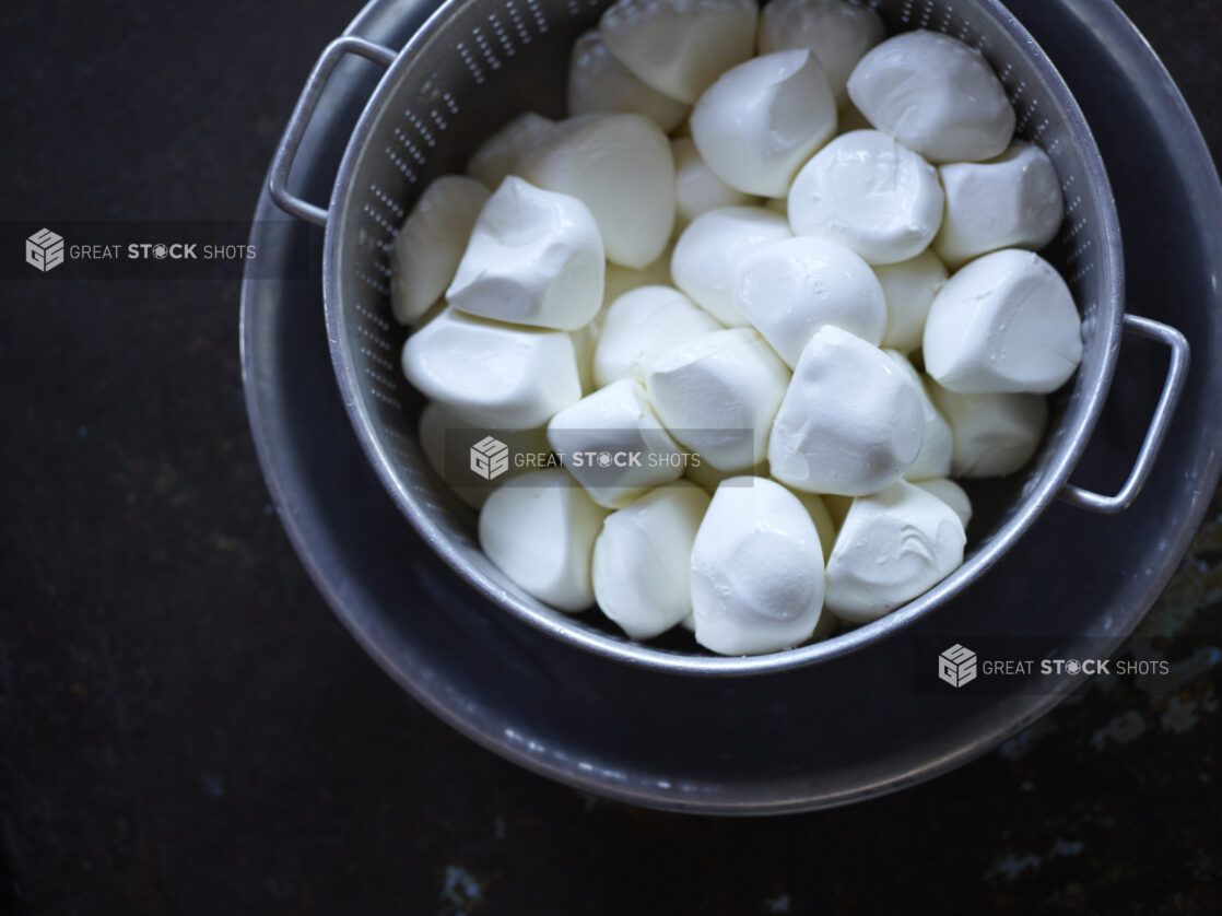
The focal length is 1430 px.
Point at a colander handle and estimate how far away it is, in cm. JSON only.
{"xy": [1153, 427], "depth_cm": 46.1}
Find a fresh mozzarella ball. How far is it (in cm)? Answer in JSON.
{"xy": [493, 371], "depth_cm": 51.0}
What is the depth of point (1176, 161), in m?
0.504
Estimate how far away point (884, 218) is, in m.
0.504
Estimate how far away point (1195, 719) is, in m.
0.575
